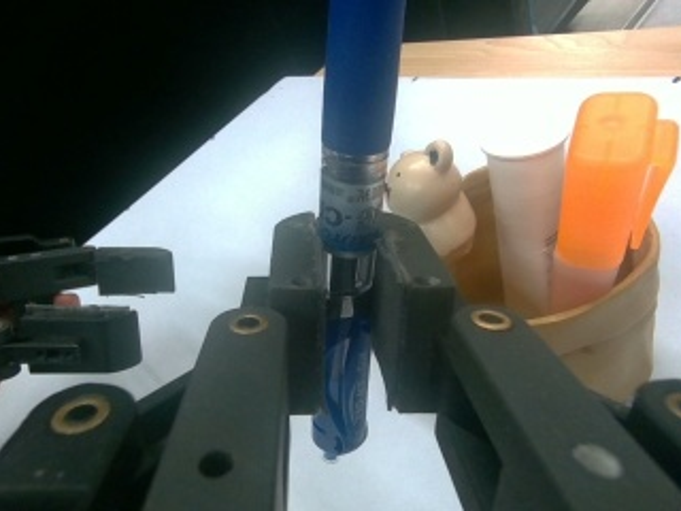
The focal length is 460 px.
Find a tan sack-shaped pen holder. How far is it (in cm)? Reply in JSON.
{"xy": [596, 335], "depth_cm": 12.9}
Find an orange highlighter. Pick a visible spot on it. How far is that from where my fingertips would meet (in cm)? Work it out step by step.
Where the fingertips would meet: pixel (346, 282), depth ≈ 11.2 cm
Orange highlighter: pixel (622, 152), depth ≈ 9.4 cm
Forward = object depth - fingertip depth = 9.4 - 11.2 = -1.8 cm
Right of the fingertips ≈ 5.5 cm
Down from the fingertips ≈ -2.8 cm
Total distance = sqrt(forward^2 + right^2 + down^2) = sqrt((-1.8)^2 + 5.5^2 + (-2.8)^2) = 6.4 cm
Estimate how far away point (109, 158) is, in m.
0.815
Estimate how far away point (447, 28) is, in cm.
122.0
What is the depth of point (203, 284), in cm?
33.6
